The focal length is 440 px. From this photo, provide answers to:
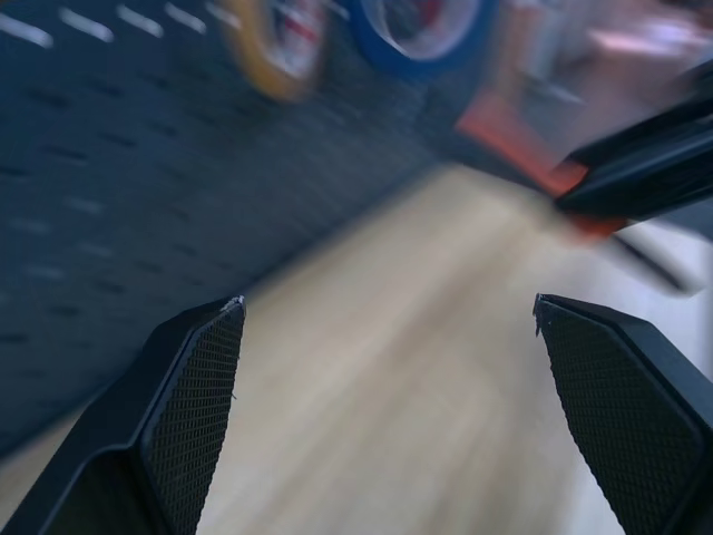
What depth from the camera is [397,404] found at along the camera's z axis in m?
0.270

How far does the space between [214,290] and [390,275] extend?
0.159 metres

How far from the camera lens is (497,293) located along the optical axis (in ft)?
1.223

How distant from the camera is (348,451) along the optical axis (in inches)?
9.51

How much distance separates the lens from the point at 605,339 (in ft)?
0.253

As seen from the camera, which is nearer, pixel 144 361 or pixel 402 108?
pixel 144 361

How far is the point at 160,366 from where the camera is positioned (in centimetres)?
6.8

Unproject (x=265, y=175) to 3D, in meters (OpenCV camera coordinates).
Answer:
(-0.055, -0.057, 0.267)

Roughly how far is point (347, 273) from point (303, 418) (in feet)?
0.484

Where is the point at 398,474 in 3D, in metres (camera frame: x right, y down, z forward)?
(0.022, 0.109, 0.233)

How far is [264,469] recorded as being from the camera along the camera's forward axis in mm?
228

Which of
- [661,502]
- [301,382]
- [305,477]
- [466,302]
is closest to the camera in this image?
[661,502]

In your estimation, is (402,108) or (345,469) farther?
(402,108)

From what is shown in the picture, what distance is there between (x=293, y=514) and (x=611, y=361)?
0.186m

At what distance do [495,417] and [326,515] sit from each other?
117 mm

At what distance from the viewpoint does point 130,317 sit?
0.230m

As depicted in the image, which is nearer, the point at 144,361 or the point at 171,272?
the point at 144,361

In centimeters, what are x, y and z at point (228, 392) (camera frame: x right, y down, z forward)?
(-2.7, 2.6, 9.2)

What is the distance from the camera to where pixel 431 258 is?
0.409m

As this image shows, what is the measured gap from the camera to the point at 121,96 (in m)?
0.180

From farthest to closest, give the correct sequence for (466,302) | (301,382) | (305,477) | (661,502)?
(466,302), (301,382), (305,477), (661,502)

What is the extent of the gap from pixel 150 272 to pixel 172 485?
18.6 centimetres

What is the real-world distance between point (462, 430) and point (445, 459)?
0.93 inches
